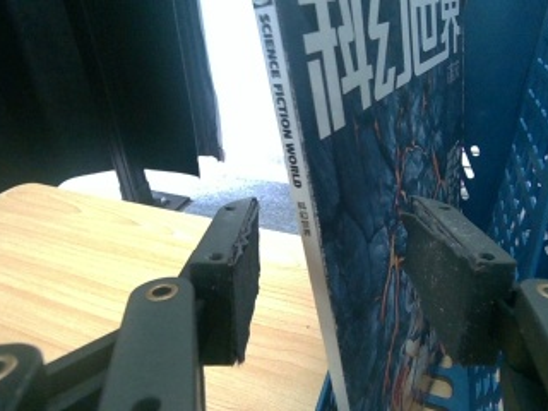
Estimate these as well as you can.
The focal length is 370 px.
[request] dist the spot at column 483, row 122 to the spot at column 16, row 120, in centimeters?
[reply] 144.4 centimeters
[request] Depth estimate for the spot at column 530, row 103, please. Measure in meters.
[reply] 0.211 meters
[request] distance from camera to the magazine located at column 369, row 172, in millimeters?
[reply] 120 millimeters
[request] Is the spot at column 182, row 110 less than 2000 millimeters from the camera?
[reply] yes
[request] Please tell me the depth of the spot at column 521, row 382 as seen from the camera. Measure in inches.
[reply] 2.4 inches
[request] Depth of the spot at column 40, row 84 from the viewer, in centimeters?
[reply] 132.0 centimeters
